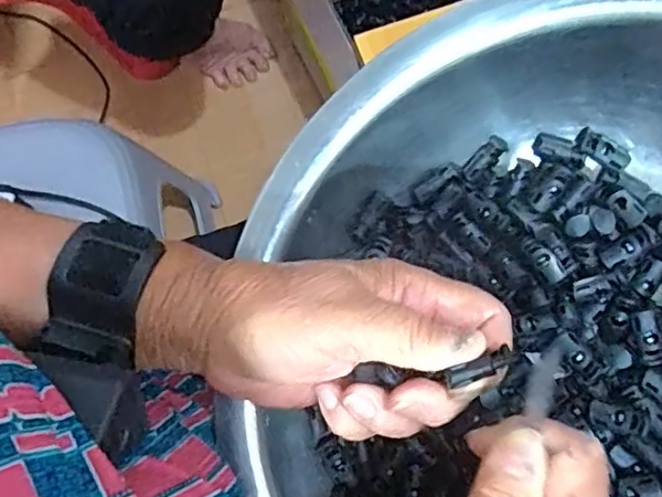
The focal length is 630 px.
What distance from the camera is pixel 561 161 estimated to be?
0.332 m

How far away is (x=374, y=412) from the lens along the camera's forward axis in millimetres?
261

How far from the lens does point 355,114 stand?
302 millimetres

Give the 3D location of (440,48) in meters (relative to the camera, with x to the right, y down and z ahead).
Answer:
(0.050, -0.091, 0.286)

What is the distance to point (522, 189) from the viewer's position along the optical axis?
13.46 inches

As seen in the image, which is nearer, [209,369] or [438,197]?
[209,369]

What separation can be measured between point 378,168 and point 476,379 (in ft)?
0.417

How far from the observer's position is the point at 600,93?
0.308 meters

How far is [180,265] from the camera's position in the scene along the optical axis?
254 millimetres

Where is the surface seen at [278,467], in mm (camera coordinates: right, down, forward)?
(-26, 111, 322)

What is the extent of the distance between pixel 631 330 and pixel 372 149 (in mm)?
160

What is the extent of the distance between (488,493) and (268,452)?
0.459 feet

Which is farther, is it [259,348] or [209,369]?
[209,369]

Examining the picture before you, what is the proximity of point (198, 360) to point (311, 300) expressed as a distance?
0.205ft

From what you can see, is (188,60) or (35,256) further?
(188,60)

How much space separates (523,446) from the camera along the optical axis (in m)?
0.212

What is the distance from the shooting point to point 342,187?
0.322 metres

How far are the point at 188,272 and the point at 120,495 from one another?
0.083m

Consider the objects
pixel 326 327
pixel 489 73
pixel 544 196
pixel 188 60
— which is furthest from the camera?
pixel 188 60

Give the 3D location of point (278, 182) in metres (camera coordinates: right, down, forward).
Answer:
(-0.025, -0.032, 0.309)

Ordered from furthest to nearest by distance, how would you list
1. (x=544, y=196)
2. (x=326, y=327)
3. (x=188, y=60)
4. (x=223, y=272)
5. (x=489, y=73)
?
(x=188, y=60) > (x=544, y=196) > (x=489, y=73) > (x=223, y=272) > (x=326, y=327)

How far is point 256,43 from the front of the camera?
966 millimetres

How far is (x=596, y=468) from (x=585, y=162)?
0.173 metres
